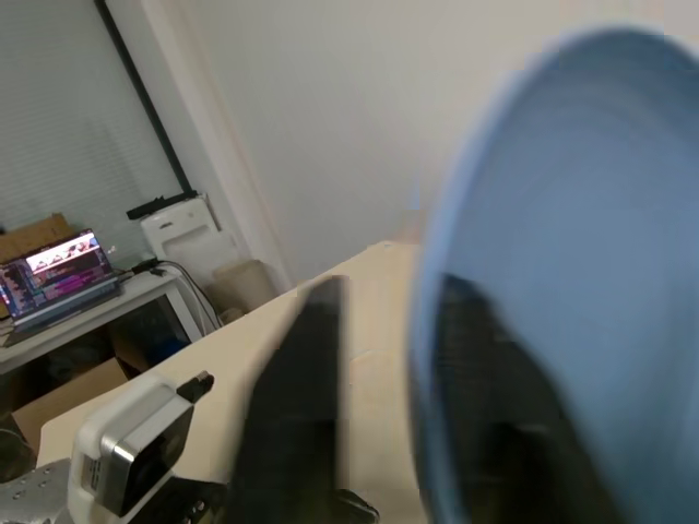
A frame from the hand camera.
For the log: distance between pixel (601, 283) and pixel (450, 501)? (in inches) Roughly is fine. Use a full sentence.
The real-world distance between pixel (601, 283) and pixel (450, 501) is approximately 4 in.
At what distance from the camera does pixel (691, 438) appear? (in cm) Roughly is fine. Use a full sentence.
From where the picture was taken, pixel (691, 438) is about 15 cm away.
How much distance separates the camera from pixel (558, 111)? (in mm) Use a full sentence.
The distance between the lens and pixel (558, 111) is 124 mm.
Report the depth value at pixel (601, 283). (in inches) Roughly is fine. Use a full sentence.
Pixel (601, 283) has a depth from the camera of 6 in.
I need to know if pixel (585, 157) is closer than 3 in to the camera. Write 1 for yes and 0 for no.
0
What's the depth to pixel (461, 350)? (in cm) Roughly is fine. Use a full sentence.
From the viewpoint of this photo, pixel (461, 350) is 7 cm away.
